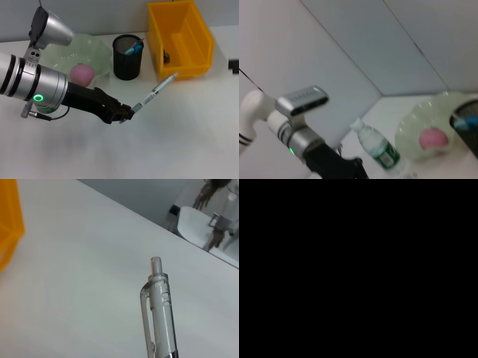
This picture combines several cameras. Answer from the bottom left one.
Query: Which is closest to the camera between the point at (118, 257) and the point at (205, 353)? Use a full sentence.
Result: Between the point at (118, 257) and the point at (205, 353), the one that comes first in depth is the point at (205, 353).
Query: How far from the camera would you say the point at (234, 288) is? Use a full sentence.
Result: The photo places the point at (234, 288) at a depth of 679 mm.
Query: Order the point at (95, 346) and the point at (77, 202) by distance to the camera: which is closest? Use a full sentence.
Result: Of the two, the point at (95, 346) and the point at (77, 202), the one nearest the camera is the point at (95, 346).
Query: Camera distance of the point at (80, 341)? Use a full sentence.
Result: The camera sees the point at (80, 341) at a depth of 426 mm.
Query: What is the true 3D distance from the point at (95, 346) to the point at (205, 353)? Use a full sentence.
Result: In the real scene, the point at (95, 346) and the point at (205, 353) are separated by 151 mm, point to point.
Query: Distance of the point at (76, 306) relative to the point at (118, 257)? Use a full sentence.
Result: The straight-line distance between the point at (118, 257) and the point at (76, 306) is 144 mm.
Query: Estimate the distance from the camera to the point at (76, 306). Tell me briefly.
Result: The point at (76, 306) sits 467 mm from the camera.
